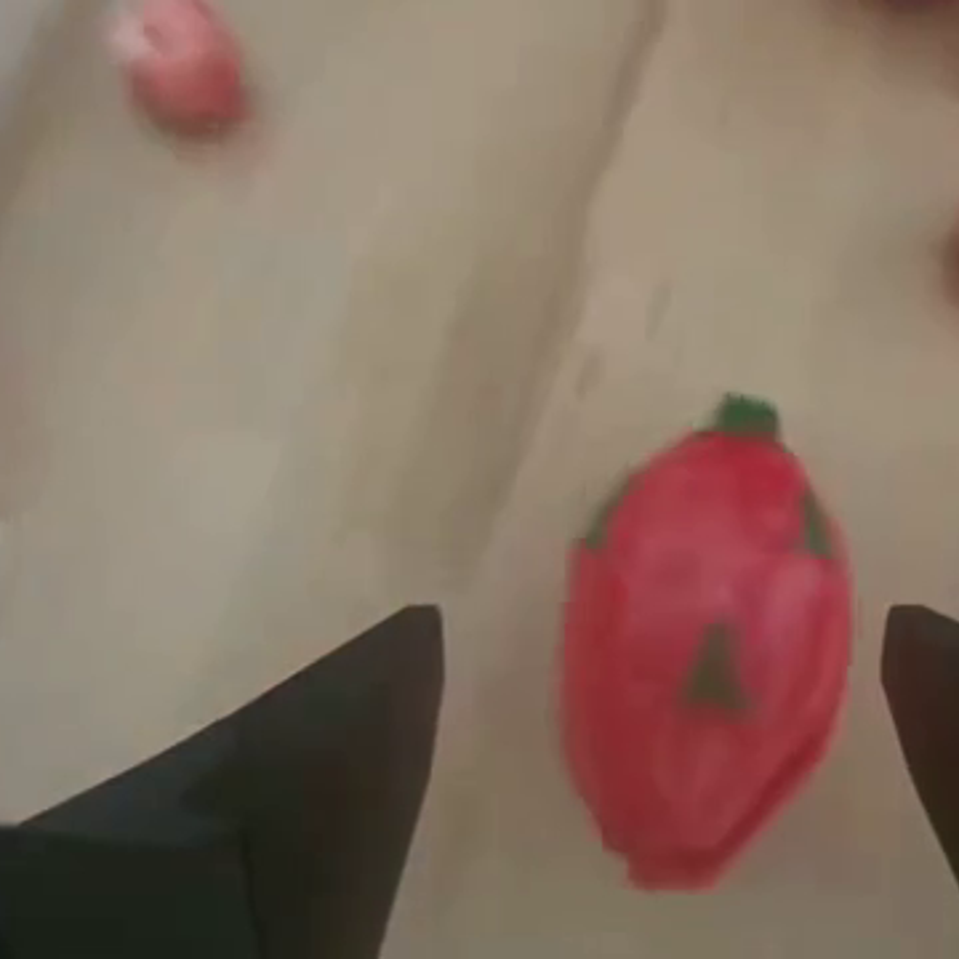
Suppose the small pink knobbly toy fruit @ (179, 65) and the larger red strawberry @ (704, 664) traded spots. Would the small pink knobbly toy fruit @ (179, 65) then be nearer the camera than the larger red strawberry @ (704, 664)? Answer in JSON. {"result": "yes"}
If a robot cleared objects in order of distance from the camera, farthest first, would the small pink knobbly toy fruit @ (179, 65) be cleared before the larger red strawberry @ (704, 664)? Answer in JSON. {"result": "yes"}
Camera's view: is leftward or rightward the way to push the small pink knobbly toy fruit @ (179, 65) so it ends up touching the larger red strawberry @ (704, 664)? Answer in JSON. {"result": "rightward"}
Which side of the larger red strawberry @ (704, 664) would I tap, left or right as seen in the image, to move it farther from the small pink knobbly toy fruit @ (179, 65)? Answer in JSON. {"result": "left"}
